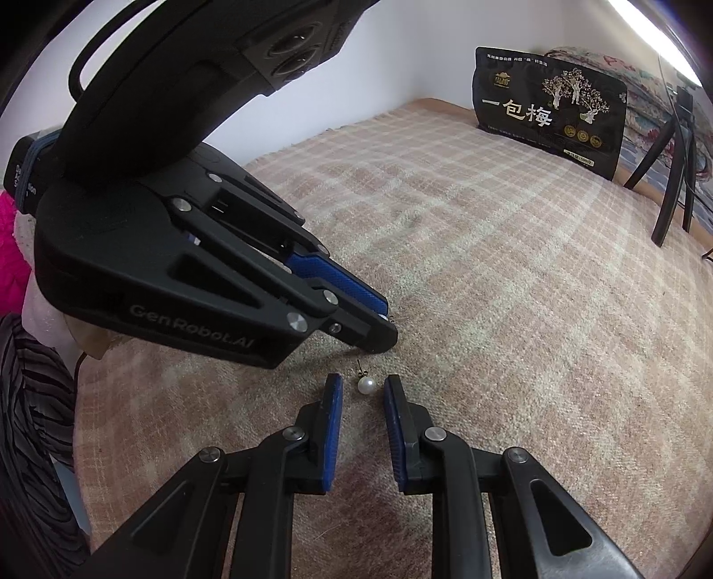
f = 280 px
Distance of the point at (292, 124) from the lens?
355 mm
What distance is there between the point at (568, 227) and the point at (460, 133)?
240 mm
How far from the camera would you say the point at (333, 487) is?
94 mm
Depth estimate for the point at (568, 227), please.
163 mm
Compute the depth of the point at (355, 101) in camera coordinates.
383 mm
